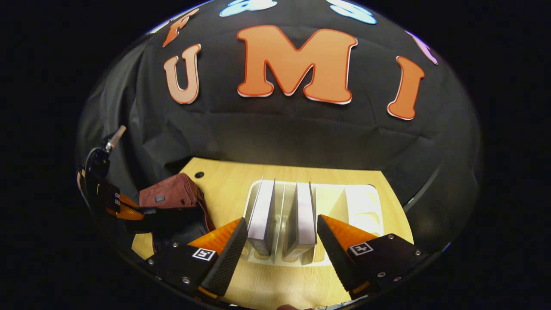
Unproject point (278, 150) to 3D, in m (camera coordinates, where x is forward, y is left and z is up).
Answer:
(0.599, -0.009, 0.044)

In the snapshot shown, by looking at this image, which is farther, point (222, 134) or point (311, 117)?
point (222, 134)

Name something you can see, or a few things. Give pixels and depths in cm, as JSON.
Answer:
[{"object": "schoolbag", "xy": [172, 194], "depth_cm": 38.5}, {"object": "cream bookshelf", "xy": [361, 202], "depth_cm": 29.6}]

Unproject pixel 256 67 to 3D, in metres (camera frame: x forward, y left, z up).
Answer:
(0.330, 0.060, 0.313)

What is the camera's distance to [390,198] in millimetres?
472

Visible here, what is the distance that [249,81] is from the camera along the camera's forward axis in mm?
371

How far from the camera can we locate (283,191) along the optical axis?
37.5 centimetres

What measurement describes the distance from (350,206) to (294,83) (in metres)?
0.415

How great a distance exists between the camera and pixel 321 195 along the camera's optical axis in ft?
1.211

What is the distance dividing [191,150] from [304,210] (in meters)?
0.739

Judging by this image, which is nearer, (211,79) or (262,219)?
(262,219)

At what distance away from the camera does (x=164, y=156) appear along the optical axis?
23.94 inches

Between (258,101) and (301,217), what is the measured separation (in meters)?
0.406

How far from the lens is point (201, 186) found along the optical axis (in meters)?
0.577

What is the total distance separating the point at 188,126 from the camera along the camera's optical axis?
0.571m

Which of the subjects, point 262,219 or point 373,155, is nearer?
point 262,219

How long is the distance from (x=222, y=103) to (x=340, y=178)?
0.631 meters

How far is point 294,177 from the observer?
0.635 m
